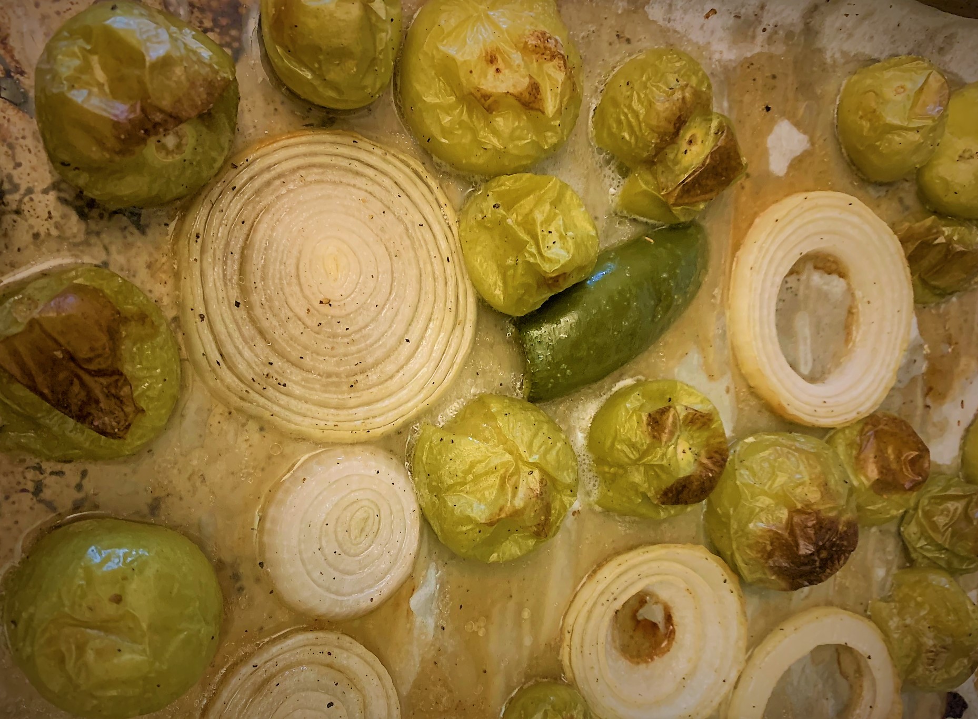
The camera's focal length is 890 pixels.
**Question:** will need to grip the blistered tomatillo skin at column 495, row 478, how wide is it
Answer in cm.
**Answer:** 4.3

**Question:** How much jaw opening does the sliced white onion round at column 323, row 286 require (cm)?
**Answer:** 8.0

**Question:** I'd like the distance from the camera to the blistered tomatillo skin at column 495, row 478. Answer in cm.
**Answer:** 23.1

**Question:** From where this photo was taken, how far away is the sliced white onion round at column 323, row 286 (cm)?
**Answer:** 22.4

